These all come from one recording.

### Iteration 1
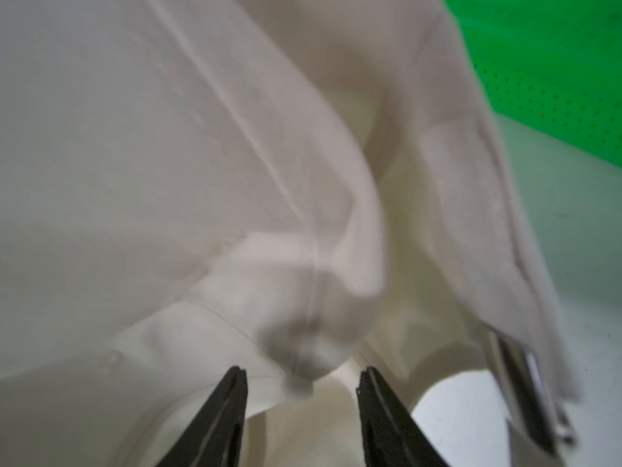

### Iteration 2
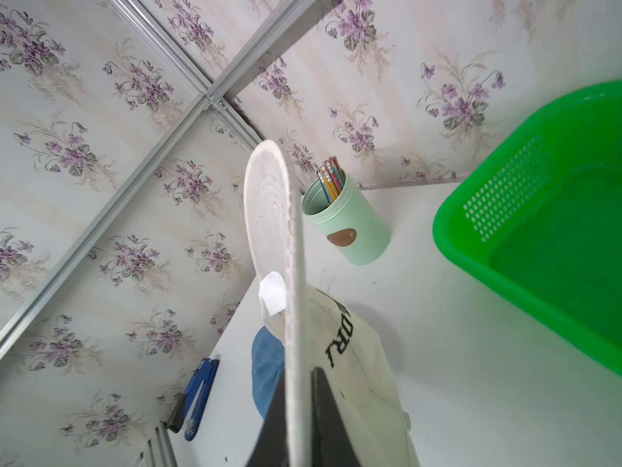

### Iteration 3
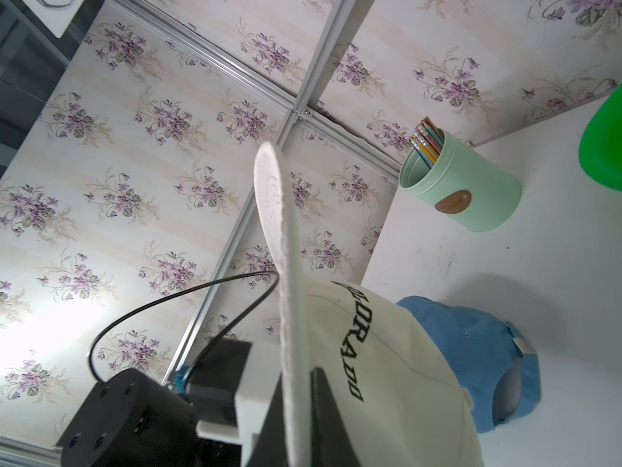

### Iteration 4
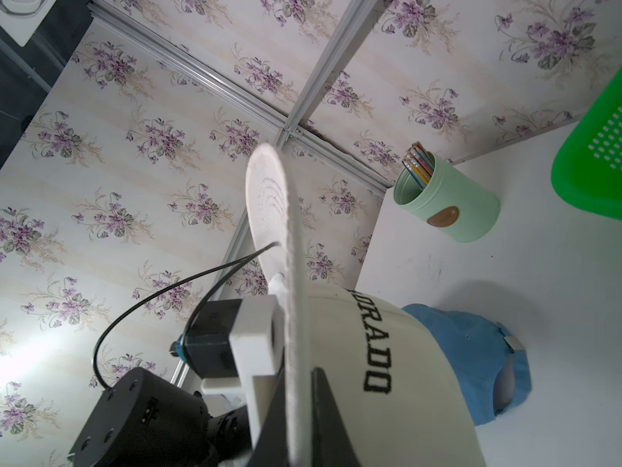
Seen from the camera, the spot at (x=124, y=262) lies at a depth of 644 mm.
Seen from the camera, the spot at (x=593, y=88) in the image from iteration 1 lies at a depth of 148 mm.
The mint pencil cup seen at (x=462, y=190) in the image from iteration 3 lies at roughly 418 mm from the camera.
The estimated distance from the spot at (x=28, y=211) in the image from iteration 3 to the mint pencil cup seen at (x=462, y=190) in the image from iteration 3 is 929 mm.
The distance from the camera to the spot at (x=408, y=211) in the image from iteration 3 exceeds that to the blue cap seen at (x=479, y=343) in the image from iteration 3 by 397 mm.
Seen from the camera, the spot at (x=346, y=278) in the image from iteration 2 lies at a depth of 540 mm.
